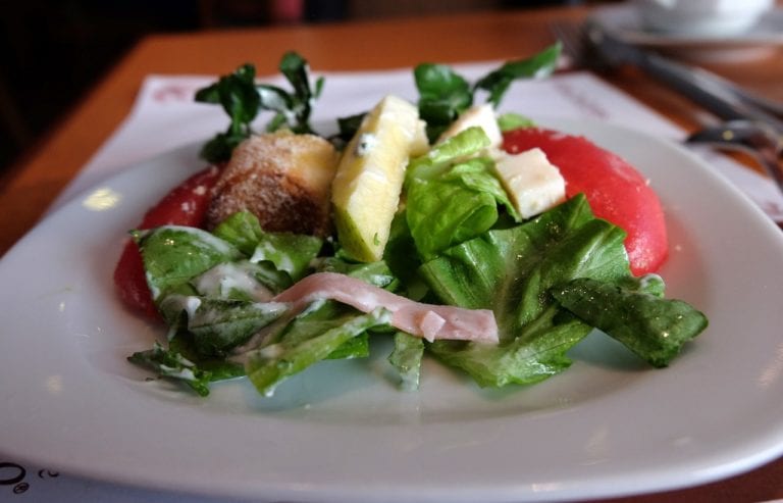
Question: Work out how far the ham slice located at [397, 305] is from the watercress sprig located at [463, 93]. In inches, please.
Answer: Around 5.6in, point to point.

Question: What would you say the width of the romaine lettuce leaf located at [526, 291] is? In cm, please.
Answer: Probably around 6.0cm.

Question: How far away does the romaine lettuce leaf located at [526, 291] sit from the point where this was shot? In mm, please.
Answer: Roughly 285mm from the viewpoint.

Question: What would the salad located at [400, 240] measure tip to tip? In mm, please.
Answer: 163mm.

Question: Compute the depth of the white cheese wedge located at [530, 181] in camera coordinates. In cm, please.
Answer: About 31.1cm.

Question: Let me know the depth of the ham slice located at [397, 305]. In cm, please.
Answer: 27.9cm from the camera.

